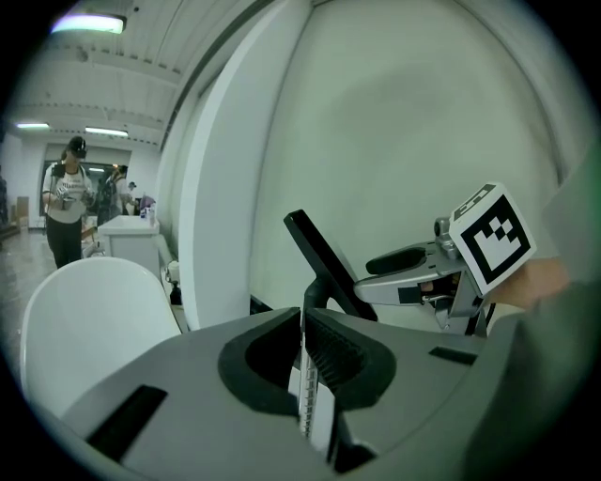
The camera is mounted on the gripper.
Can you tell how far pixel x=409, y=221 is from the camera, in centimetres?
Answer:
Maybe 20.8 centimetres.
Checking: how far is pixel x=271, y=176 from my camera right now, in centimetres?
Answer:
Roughly 39.1 centimetres.
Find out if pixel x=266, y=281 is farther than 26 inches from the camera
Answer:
no
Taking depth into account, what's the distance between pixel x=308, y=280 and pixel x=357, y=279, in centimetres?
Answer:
11.5 centimetres
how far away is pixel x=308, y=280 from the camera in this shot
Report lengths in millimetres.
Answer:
It's about 327 millimetres away.
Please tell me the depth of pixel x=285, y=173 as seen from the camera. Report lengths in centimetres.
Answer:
36.2 centimetres or so.
